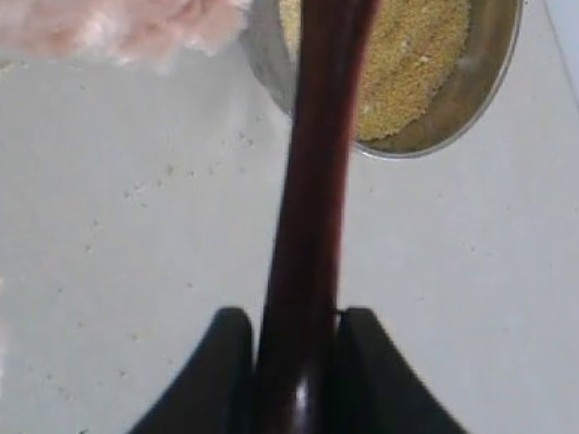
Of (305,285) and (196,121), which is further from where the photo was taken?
(196,121)

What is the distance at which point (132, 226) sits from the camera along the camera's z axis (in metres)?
0.305

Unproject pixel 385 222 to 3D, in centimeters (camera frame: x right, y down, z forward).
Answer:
(5.1, 0.3, 39.0)

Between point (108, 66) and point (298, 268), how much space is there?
0.682 feet

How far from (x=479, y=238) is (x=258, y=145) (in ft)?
0.557

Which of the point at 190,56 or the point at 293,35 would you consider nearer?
the point at 293,35

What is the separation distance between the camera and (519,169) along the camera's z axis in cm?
45.2

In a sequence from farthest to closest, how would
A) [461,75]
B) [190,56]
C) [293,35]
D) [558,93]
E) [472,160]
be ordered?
[558,93]
[472,160]
[461,75]
[190,56]
[293,35]

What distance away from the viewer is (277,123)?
1.113 ft

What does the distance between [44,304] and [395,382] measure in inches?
8.75

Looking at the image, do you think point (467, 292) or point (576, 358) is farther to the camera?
point (576, 358)

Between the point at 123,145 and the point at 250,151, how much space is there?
0.061 m

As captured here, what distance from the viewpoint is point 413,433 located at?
8.3 centimetres

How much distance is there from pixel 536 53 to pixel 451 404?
217mm

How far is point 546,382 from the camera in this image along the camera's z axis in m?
0.501

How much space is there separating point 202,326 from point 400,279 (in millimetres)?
123

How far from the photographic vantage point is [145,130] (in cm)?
30.1

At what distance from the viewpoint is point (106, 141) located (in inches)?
11.50

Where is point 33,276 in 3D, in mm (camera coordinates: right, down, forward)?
(-97, 22, 284)

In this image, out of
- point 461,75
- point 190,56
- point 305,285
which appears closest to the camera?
point 305,285

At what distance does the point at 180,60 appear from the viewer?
12.01 inches

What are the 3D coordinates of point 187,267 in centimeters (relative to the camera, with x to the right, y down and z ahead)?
(-4.4, 2.2, 32.3)

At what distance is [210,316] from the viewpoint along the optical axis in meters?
0.334
